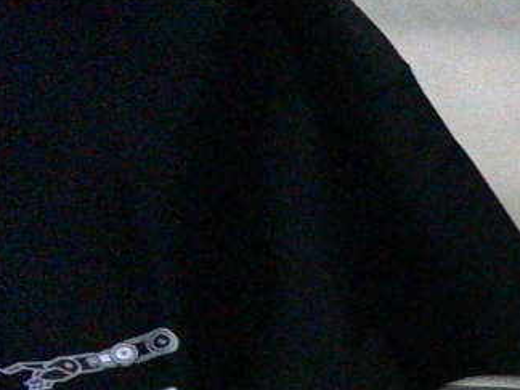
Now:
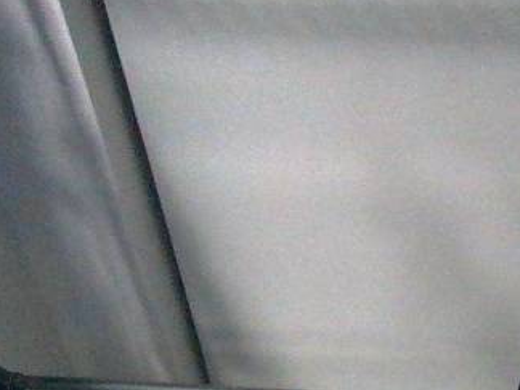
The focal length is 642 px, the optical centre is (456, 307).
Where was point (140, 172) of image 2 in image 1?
hidden
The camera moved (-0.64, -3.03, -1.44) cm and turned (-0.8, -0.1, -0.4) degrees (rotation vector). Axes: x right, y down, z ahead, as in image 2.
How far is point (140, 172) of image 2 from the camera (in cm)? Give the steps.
In image 1: hidden, so can't triangulate
Depth by eye ≈ 120.5 cm
